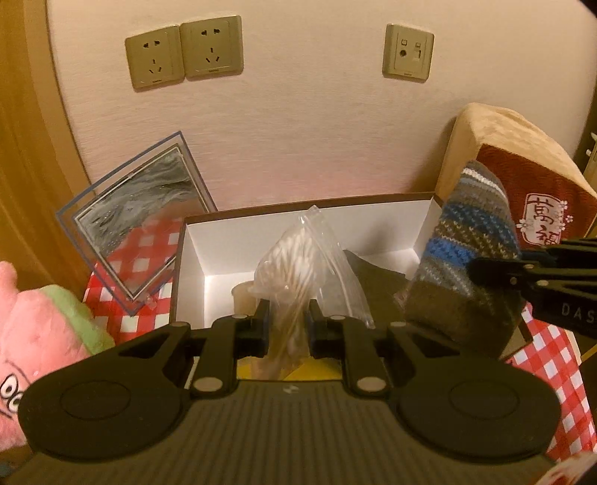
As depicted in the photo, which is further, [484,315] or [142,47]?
[142,47]

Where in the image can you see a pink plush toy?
[41,336]

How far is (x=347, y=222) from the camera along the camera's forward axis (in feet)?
1.186

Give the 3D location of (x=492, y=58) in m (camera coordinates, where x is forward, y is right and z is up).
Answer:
(0.328, 0.375, 0.330)

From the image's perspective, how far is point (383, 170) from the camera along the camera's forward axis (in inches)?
19.29

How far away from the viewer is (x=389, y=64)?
0.349 meters

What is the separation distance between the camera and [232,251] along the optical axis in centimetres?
36.3

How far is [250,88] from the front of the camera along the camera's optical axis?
0.363 m

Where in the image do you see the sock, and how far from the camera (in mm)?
[470,254], 159 mm

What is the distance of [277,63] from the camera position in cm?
34.2

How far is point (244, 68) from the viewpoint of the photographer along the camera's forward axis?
0.340 m

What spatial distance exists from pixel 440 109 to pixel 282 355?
48.1cm

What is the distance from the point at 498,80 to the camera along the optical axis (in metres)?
0.357

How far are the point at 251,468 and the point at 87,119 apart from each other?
500 mm

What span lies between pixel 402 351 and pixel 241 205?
46.0 centimetres

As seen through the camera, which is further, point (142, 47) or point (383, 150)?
point (383, 150)

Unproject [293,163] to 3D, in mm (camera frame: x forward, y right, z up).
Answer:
(461, 7, 124)

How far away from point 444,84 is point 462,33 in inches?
4.28

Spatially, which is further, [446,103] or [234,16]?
[446,103]
